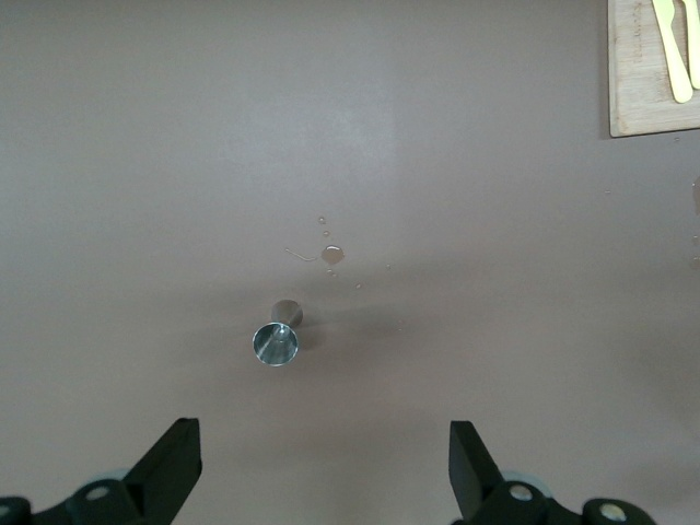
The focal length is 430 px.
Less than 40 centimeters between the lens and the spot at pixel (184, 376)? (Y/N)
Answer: N
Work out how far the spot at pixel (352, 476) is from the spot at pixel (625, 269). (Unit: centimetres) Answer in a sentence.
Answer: The distance is about 48.1 centimeters.
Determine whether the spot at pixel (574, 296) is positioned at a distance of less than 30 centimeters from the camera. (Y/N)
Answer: N
